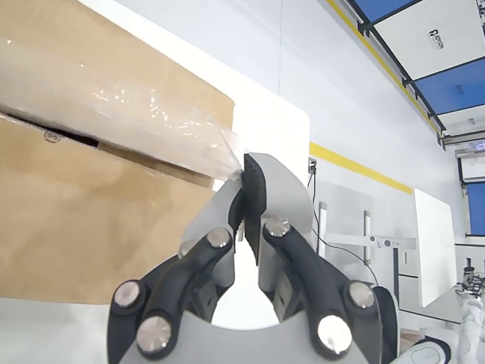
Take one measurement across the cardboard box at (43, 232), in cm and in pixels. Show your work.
True size ≈ 11.0 cm
Endpoints: (20, 298), (77, 142)
Apparent size = √((77 − 20)² + (298 − 142)²) = 166 px
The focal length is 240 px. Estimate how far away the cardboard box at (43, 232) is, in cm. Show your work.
Depth = focal length × true size / apparent size = 240 × 11.0 / 166 = 15.9 cm
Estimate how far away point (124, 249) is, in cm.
19.5
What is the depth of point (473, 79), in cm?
322.8
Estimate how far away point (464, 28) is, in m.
2.458
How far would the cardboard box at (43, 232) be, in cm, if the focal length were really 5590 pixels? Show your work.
Depth = focal length × true size / apparent size = 5590 × 11.0 / 166 = 370.4 cm
